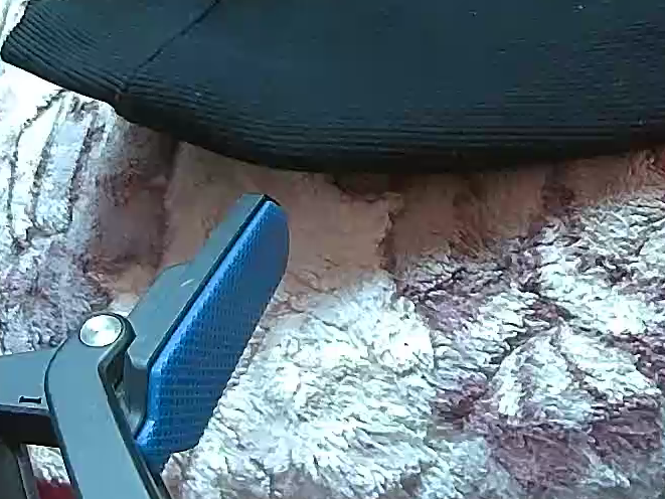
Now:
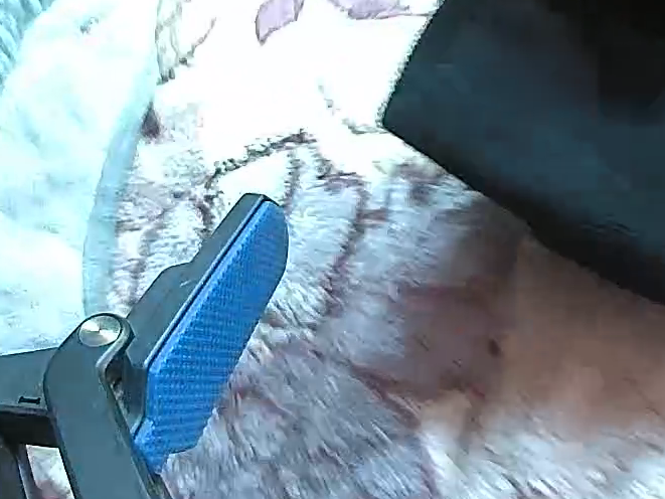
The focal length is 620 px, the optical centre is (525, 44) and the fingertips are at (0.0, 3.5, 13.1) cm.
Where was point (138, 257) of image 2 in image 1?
out of view
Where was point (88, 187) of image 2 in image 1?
out of view
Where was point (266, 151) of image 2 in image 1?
[47, 106]
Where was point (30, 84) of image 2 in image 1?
out of view
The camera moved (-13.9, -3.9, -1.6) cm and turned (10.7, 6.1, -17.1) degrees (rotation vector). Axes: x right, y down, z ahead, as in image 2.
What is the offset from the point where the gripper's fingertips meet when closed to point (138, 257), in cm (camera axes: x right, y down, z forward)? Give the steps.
In image 1: out of view, so can't triangulate
Depth by eye ≈ 16.1 cm
Right of the camera ≈ -12.3 cm
Down from the camera ≈ 6.8 cm
Offset = (right, down, depth) - fingertips = (-12.3, 6.8, 16.1) - (0.0, 3.5, 13.1) = (-12.3, 3.3, 3.0) cm
Between the fingers? no
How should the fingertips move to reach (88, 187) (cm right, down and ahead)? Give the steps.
In image 1: out of view, so can't triangulate
Depth by eye ≈ 16.3 cm
Right of the camera ≈ -14.4 cm
Down from the camera ≈ 4.7 cm
Offset = (right, down, depth) - fingertips = (-14.4, 4.7, 16.3) - (0.0, 3.5, 13.1) = (-14.4, 1.2, 3.2) cm
Between the fingers? no
